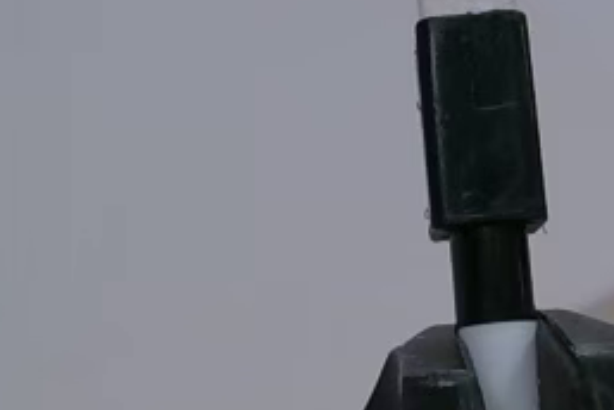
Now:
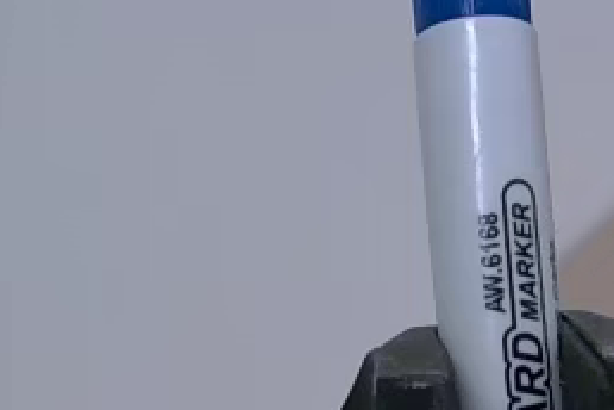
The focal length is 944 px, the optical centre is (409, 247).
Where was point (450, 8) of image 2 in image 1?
moved
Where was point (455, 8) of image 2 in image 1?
moved
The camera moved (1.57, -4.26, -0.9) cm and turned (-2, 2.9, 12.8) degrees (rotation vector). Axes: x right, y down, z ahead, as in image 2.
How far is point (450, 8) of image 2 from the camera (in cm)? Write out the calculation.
In image 1: it moved, so can't triangulate
Depth ≈ 9.8 cm
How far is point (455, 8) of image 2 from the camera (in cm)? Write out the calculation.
In image 1: it moved, so can't triangulate
Depth ≈ 9.8 cm
